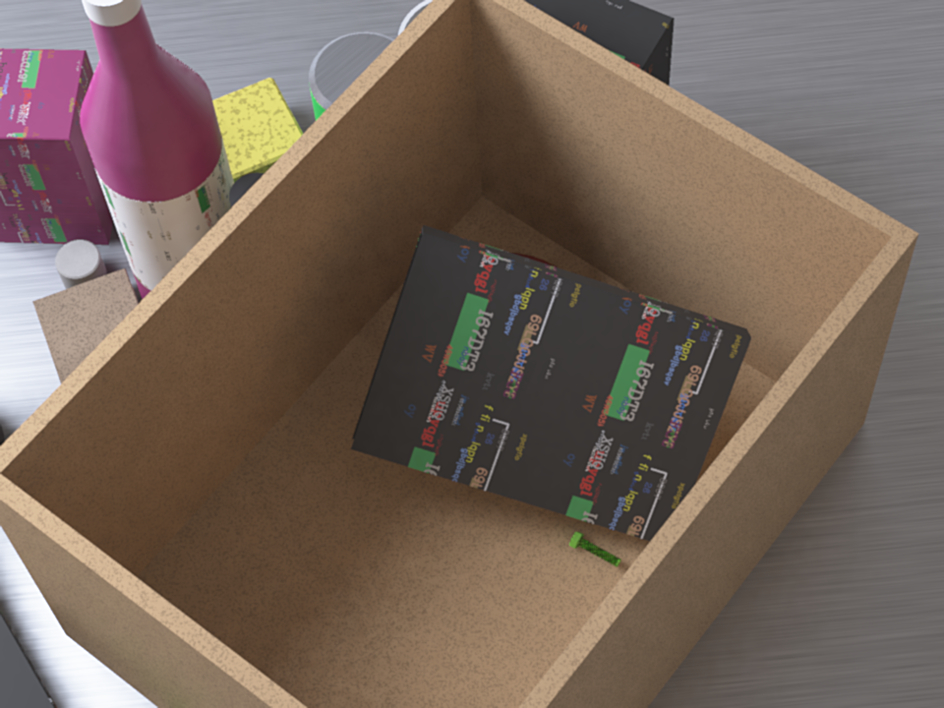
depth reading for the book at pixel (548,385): 1.174 m
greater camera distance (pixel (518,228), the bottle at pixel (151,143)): Pixel (518,228)
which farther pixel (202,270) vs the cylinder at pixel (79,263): The cylinder at pixel (79,263)
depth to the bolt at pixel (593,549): 1.214 m
